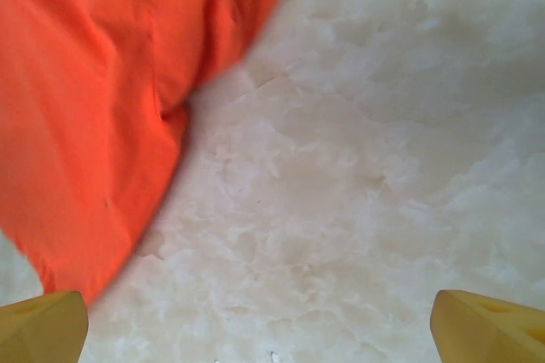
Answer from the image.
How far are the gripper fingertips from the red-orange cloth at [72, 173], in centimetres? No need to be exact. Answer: roughly 35 cm
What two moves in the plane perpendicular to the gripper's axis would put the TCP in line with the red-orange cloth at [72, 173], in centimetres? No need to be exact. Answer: left: 20 cm / down: 9 cm
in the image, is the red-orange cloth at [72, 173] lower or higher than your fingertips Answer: higher
